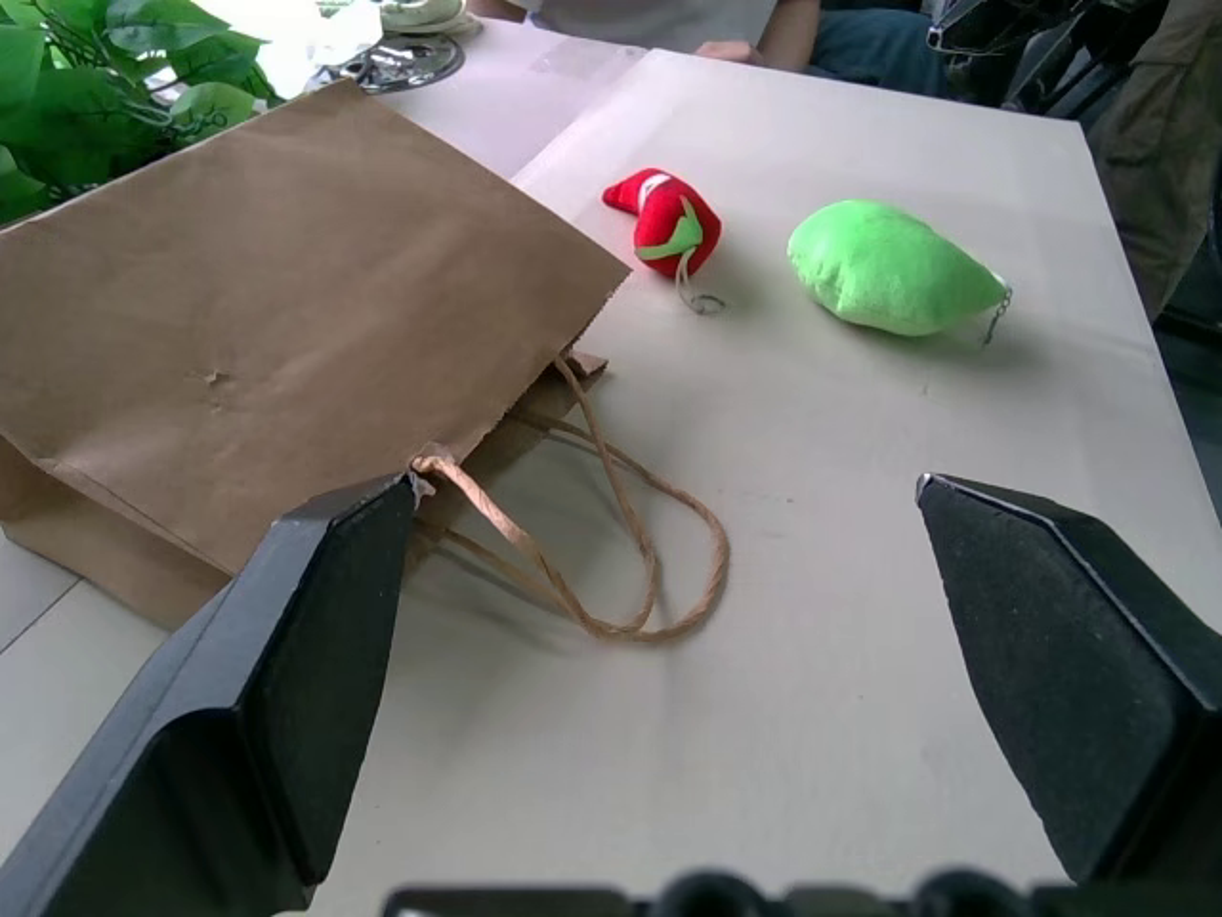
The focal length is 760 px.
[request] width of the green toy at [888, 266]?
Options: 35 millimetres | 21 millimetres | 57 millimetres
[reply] 57 millimetres
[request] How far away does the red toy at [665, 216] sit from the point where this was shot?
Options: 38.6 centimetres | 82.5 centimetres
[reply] 38.6 centimetres
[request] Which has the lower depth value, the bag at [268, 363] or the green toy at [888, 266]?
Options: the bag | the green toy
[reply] the bag
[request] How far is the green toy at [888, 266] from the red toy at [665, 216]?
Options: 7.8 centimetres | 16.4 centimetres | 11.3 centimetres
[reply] 11.3 centimetres
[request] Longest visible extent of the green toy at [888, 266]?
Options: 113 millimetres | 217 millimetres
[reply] 113 millimetres
